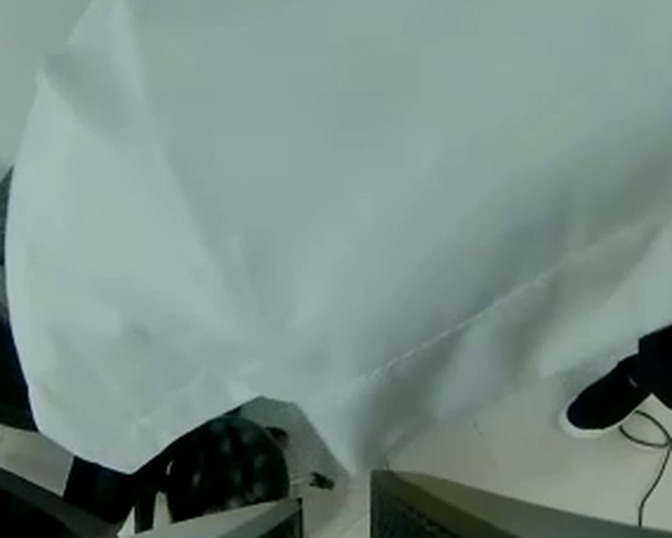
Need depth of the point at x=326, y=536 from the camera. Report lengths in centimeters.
Approximately 71.6 cm.
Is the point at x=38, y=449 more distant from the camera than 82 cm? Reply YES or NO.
NO.
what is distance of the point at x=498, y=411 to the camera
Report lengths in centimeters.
Approximately 74.0 cm.
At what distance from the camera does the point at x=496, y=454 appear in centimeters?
Approximately 69.1 cm.
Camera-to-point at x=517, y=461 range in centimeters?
Approximately 66.8 cm.
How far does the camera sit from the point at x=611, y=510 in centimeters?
Approximately 53.7 cm.
